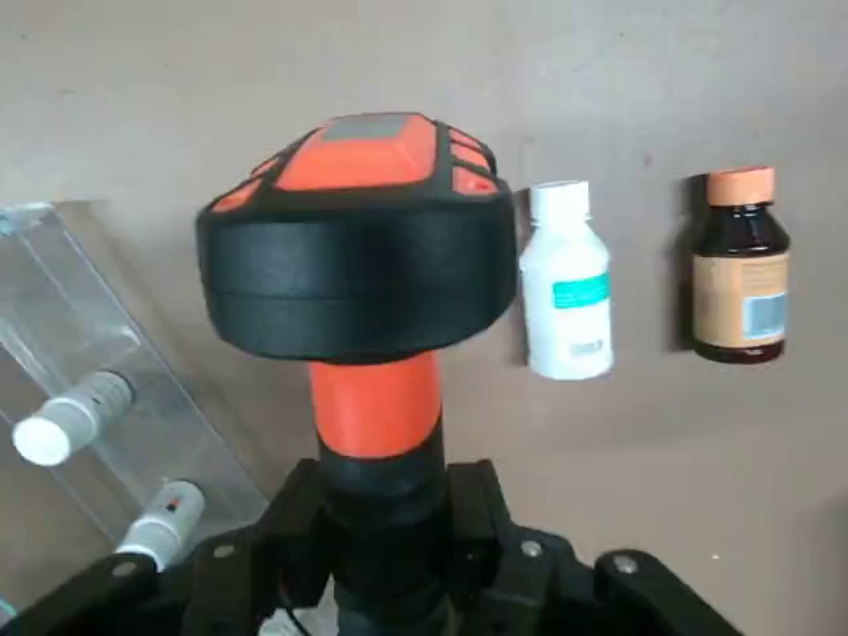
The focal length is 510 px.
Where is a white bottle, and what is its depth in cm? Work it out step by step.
Pixel: (567, 280)
Opposite edges: (559, 182), (571, 381)
Size in pixels = √((571 - 559)² + (381 - 182)²) = 199 px
Real size ≈ 10.1 cm
Distance = focal length · real size / size in pixels = 510 · 10.1 / 199 = 25.9 cm
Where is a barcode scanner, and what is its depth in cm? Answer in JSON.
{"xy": [357, 277], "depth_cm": 7.5}
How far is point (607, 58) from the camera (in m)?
0.259
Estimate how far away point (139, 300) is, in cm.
29.3
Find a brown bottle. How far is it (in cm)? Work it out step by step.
Pixel: (740, 264)
Opposite edges: (740, 170), (740, 362)
Size in pixels = 362 - 170 = 192 px
Real size ≈ 9.9 cm
Distance = focal length · real size / size in pixels = 510 · 9.9 / 192 = 26.3 cm
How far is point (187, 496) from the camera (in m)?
0.319
